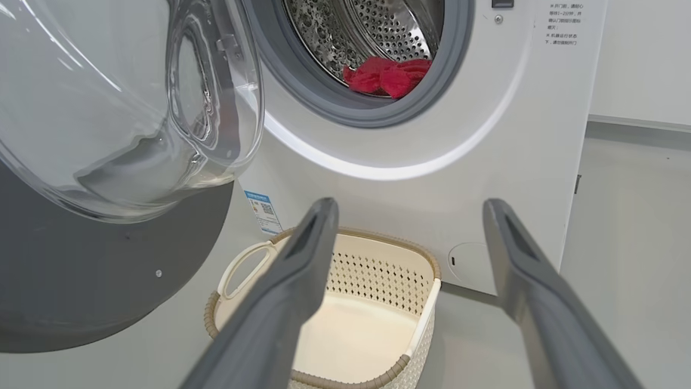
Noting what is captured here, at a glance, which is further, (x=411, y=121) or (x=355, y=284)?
(x=355, y=284)

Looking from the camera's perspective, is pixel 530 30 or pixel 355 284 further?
pixel 355 284

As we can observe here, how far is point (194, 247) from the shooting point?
0.412m

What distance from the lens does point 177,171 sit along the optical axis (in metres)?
0.324

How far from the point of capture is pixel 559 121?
365 millimetres

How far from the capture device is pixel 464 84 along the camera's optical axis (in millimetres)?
416

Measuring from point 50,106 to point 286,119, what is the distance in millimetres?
359

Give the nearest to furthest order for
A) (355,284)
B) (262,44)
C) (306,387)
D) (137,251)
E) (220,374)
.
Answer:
(220,374) < (137,251) < (306,387) < (262,44) < (355,284)

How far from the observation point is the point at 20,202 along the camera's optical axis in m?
0.249

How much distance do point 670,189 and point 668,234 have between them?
6.27 inches

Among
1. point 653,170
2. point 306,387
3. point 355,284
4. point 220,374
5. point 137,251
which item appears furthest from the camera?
point 653,170

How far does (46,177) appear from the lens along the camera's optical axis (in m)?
0.264

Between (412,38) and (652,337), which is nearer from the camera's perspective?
(652,337)

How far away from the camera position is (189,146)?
0.326 meters

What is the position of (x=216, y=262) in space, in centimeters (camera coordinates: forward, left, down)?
(80.7, 26.4, 13.9)

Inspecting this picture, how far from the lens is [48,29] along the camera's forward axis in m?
0.248

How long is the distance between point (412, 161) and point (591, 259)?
0.396 m

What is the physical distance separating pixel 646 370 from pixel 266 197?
65.8 centimetres

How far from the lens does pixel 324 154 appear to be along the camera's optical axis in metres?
0.592

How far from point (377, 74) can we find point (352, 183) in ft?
0.546

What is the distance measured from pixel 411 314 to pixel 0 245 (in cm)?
49.2

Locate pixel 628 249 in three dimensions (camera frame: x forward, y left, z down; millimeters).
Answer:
(612, -513, 99)

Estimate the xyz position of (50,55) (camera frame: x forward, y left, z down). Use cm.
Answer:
(25.1, 18.1, -8.6)
